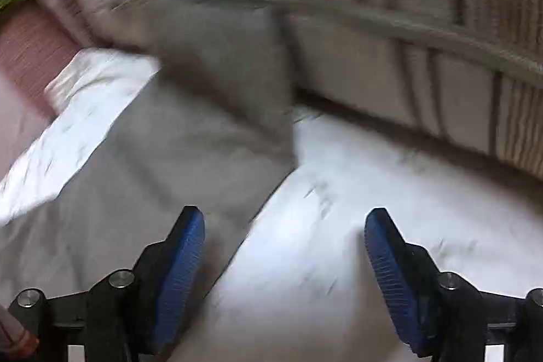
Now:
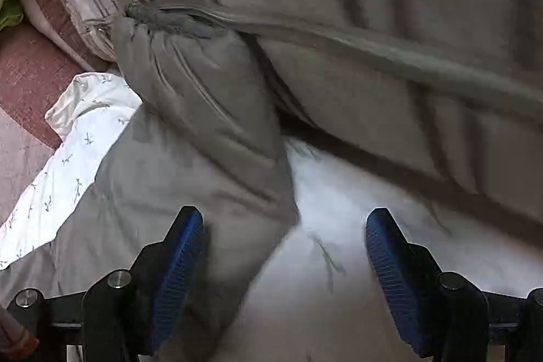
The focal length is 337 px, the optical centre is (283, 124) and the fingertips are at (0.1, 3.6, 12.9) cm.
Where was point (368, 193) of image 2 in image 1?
[358, 143]
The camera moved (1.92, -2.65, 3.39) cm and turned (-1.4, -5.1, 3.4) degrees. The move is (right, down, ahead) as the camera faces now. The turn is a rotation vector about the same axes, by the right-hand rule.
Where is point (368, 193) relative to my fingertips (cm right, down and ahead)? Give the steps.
In image 1: (358, 143)
Lens distortion: small
With the camera's turn undone = (358, 143) rotated by (1.4, 5.1, -3.4) degrees = (391, 130)
Disparity in y = 130 - 193 = -63 px
Pixels from centre = 130 - 124 = 6 px
Depth = (focal length × move down - pixels from centre × move ahead) / disparity = (337 × (-2.65) - 6 × 3.39) / (-63) = (-893.05 - 20.34) / (-63) = -913.39 / (-63) = 14.5 cm
Right of the camera ≈ 3.8 cm
Down from the camera ≈ 3.1 cm
Offset = (right, down, depth) - fingertips = (3.8, 3.1, 14.5) - (0.1, 3.6, 12.9) = (3.7, -0.5, 1.6) cm
Between the fingers? no
